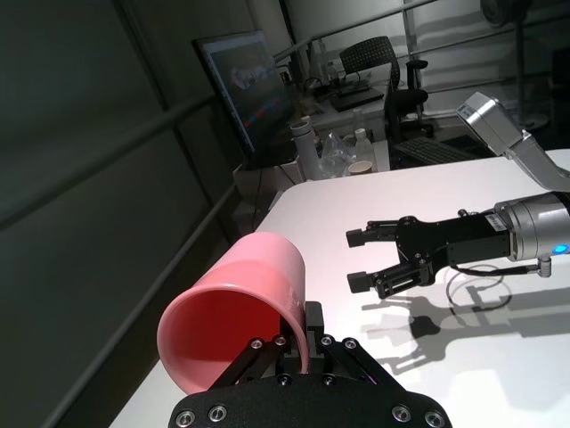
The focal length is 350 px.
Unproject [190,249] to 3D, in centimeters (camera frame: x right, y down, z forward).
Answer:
(-28.1, 10.9, 106.8)

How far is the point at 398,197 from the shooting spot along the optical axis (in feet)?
2.202

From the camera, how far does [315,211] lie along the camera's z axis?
0.731m

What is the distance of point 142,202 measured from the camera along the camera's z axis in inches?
45.84

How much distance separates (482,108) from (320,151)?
1.016m

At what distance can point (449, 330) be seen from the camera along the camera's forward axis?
15.08 inches

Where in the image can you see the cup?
(240, 303)

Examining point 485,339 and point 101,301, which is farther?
point 101,301

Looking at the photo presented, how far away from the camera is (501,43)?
8.675 ft

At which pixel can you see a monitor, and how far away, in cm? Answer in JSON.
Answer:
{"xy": [236, 84], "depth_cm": 108.6}

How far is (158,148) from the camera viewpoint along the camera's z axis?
50.33 inches

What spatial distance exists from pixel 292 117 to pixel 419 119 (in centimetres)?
195.4

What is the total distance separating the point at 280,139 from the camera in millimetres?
1455

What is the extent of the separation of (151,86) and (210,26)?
2.321ft

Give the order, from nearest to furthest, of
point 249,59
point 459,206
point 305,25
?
point 459,206, point 249,59, point 305,25

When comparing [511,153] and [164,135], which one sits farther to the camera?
[164,135]

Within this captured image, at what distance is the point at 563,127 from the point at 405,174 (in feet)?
7.419

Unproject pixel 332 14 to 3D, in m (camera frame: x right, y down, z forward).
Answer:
(0.431, -1.696, 2.961)

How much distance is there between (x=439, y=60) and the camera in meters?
2.868
